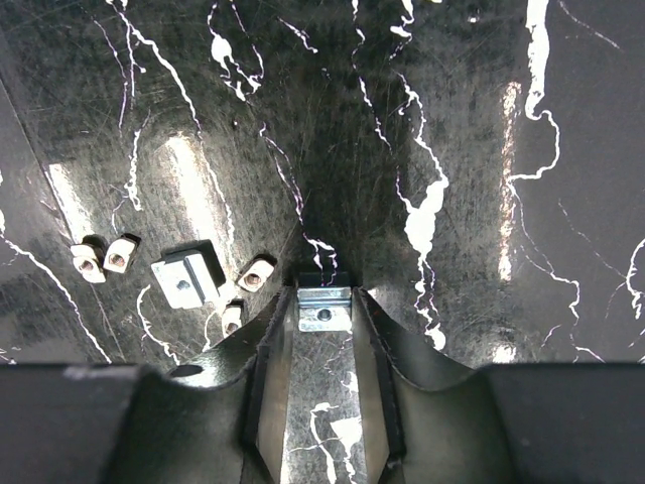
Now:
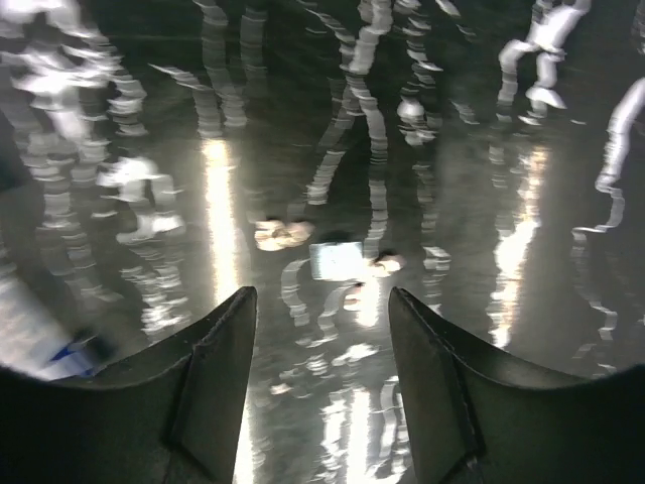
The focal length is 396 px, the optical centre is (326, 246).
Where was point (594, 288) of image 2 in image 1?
[546, 256]
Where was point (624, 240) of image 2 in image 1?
[574, 185]
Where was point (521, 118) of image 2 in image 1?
[389, 32]
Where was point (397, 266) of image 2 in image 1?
[269, 274]
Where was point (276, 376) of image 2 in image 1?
hidden
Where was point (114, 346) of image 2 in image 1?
out of view
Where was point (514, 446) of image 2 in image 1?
on the gripper
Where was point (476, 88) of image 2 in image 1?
out of view
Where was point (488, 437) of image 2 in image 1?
on the gripper
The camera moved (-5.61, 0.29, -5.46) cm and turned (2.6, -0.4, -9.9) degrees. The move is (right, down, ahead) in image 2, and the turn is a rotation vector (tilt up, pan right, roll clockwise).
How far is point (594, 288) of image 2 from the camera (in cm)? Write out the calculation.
Same point in image 1: (546, 256)
Lens distortion: small
With the camera's turn undone = (546, 256) rotated by (-2.6, 0.4, 9.9) degrees = (544, 312)
Parallax in x = 544 - 594 = -50 px
Pixels from centre = 544 - 326 = 218 px
Depth = (focal length × move right - pixels from centre × move ahead) / parallax = (396 × (-5.61) - 218 × (-5.46)) / (-50) = (-2221.56 - (-1190.28)) / (-50) = -1031.28 / (-50) = 20.6 cm
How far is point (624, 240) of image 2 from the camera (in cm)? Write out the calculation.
Same point in image 1: (574, 185)
Lens distortion: small
With the camera's turn undone = (574, 185) rotated by (-2.6, 0.4, 9.9) degrees = (582, 247)
Parallax in x = 582 - 624 = -42 px
Pixels from centre = 582 - 326 = 256 px
Depth = (focal length × move right - pixels from centre × move ahead) / parallax = (396 × (-5.61) - 256 × (-5.46)) / (-42) = (-2221.56 - (-1397.76)) / (-42) = -823.8 / (-42) = 19.6 cm
